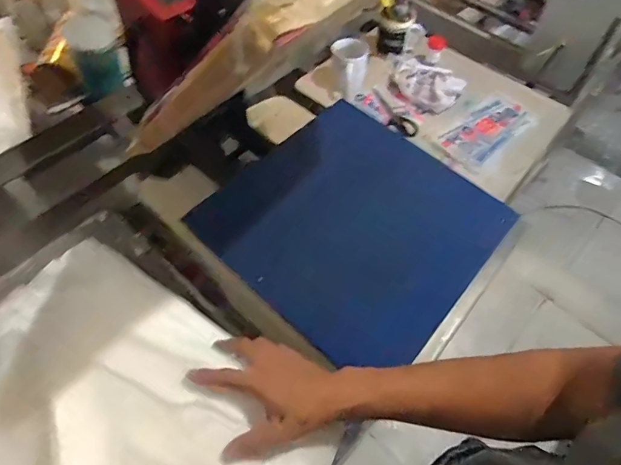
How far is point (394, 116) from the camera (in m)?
0.980
